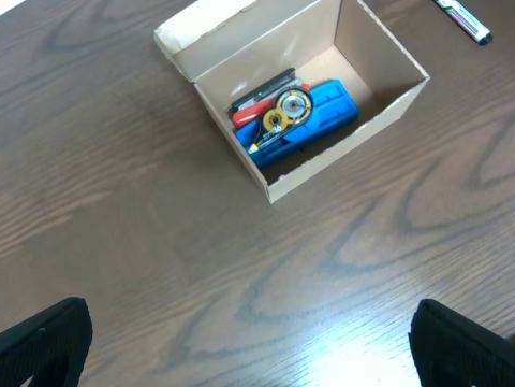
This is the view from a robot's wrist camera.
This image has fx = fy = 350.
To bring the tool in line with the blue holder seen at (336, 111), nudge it right.
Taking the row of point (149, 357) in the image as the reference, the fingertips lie above it.
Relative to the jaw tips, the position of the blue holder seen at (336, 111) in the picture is higher.
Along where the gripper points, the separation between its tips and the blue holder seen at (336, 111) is 342 mm.
